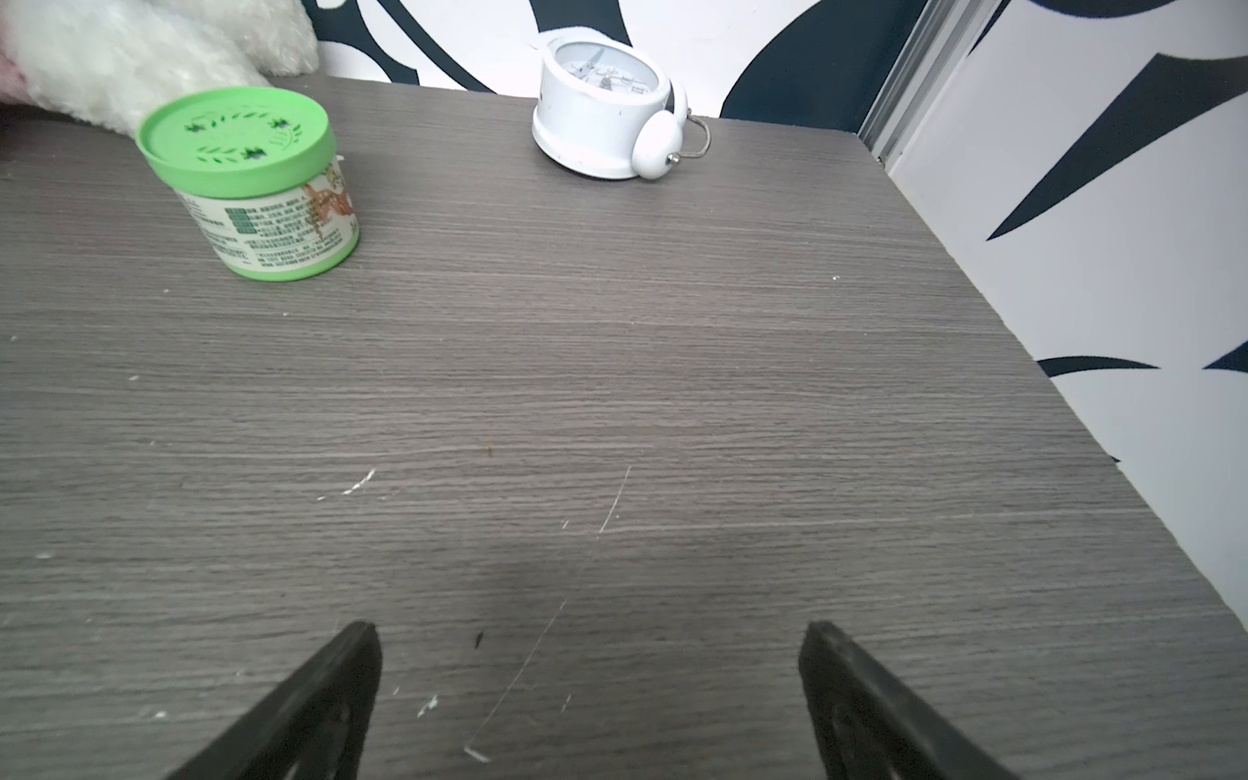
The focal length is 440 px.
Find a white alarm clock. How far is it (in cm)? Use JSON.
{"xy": [606, 108], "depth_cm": 25.4}
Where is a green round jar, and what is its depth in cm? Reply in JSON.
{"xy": [251, 195], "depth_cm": 17.2}
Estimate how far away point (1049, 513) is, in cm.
18.7
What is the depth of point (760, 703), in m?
0.133
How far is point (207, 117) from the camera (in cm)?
18.5
